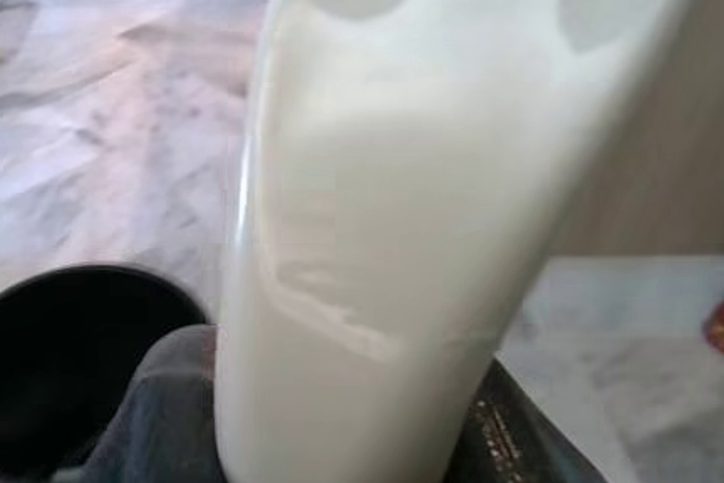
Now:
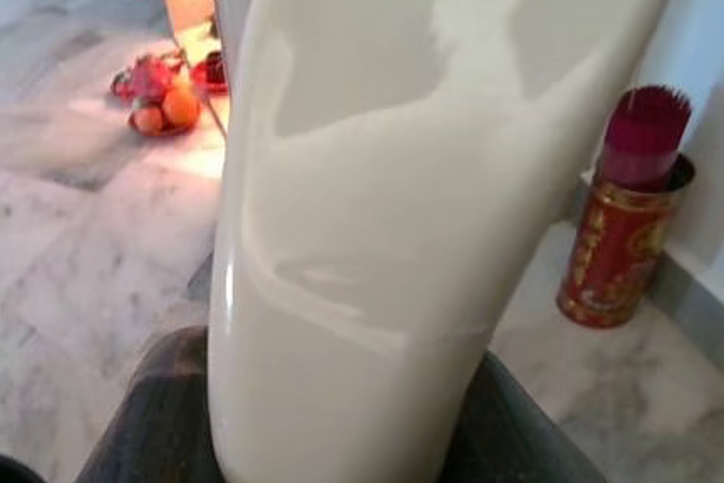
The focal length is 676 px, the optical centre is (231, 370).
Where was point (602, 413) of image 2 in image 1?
[718, 435]
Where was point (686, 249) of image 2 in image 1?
out of view
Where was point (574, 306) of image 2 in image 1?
[721, 331]
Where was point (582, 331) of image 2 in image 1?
[722, 358]
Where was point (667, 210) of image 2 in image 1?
out of view
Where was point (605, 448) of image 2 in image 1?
[711, 467]
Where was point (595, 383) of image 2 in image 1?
[720, 407]
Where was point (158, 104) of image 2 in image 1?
hidden
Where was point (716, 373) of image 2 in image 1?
out of view
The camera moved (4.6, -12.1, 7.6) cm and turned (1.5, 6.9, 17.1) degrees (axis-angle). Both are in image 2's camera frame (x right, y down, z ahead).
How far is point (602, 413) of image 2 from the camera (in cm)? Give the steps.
Same point in image 1: (718, 435)
Lens distortion: small
Without the rotation = (718, 435) rotated by (-1.5, -6.9, -17.1) degrees = (605, 323)
Disparity in y = 323 - 413 = -90 px
Pixels from centre = 323 - 370 = -47 px
Depth = (focal length * move down - pixels from centre * move ahead) / disparity = (676 * (-12.1) - (-47) * 7.6) / (-90) = (-8179.6 - (-357.2)) / (-90) = -7822.4 / (-90) = 86.9 cm
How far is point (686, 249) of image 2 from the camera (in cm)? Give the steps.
Same point in image 1: out of view, so can't triangulate
Depth by eye ~ 89.5 cm
